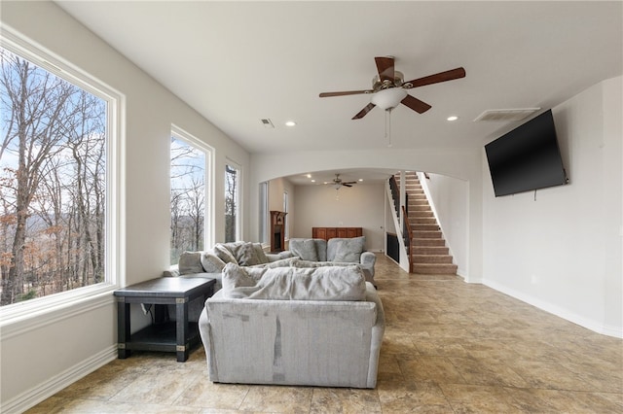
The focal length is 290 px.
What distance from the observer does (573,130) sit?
3.62 metres

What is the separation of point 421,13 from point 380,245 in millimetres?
10092

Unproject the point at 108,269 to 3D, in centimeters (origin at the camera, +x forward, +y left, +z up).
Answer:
(261, 181, -56)

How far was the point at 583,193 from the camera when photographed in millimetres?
3467

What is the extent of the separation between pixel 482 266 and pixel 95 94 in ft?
21.8

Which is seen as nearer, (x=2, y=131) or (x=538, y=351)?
(x=2, y=131)

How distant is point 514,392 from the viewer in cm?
212

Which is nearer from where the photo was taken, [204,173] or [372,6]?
[372,6]

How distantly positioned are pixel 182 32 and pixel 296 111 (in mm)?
1854

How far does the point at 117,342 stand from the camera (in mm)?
2590

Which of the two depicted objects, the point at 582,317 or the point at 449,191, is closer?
the point at 582,317

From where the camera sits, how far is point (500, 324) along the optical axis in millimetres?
3555

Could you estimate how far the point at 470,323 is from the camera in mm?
3582

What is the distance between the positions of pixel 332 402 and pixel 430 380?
2.74ft

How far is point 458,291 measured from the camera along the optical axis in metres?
5.20

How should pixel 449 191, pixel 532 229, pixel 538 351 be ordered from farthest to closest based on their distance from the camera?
1. pixel 449 191
2. pixel 532 229
3. pixel 538 351

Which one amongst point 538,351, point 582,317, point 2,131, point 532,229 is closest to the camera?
point 2,131

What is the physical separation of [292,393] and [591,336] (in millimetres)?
3356

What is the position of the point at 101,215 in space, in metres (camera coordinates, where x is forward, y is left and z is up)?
(2.58, 1.85, -0.07)

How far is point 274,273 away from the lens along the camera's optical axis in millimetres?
2150

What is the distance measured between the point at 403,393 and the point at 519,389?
885mm

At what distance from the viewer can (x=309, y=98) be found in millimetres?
3543

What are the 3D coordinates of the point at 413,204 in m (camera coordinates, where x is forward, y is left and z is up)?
(8.92, -3.11, 0.07)
